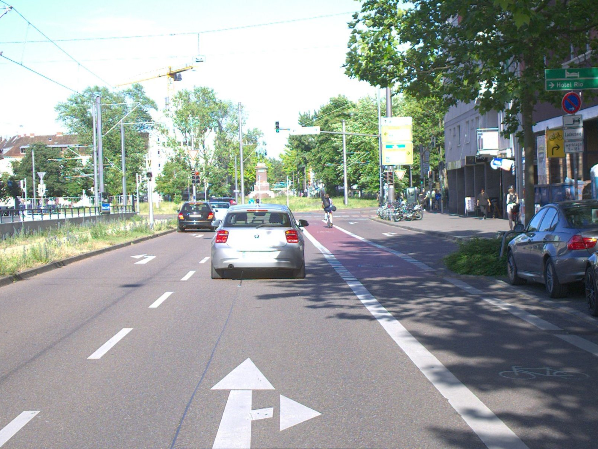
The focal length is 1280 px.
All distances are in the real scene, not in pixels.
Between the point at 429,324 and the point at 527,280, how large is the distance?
21.1 feet

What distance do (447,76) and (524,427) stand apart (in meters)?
17.6

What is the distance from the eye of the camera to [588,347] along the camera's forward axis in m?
13.5

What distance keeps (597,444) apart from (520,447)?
0.50 m

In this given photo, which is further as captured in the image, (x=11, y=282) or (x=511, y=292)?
(x=11, y=282)

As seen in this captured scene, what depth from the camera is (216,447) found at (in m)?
7.81

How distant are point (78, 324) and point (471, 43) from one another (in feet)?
43.9

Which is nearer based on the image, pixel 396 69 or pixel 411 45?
pixel 396 69

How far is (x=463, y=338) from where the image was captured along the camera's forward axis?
14.1 m

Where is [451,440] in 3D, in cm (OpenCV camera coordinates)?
(97, 136, 812)

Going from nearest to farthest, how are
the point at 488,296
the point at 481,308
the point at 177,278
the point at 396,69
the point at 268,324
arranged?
1. the point at 268,324
2. the point at 481,308
3. the point at 488,296
4. the point at 177,278
5. the point at 396,69

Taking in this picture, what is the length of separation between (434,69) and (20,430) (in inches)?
784

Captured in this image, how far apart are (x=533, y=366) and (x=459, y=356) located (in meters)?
0.97

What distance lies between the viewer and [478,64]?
84.6 feet

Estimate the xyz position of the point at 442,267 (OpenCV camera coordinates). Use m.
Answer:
(3.09, 0.92, 27.54)

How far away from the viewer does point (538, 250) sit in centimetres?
2055

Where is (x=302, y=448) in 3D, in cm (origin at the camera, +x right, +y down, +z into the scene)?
(2, 134, 773)

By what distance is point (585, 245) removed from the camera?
726 inches

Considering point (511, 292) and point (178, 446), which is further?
point (511, 292)

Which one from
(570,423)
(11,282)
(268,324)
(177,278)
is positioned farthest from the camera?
(177,278)

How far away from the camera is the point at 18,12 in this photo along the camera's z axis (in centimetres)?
3642

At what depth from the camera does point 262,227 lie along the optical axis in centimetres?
2304

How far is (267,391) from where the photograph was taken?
9923mm
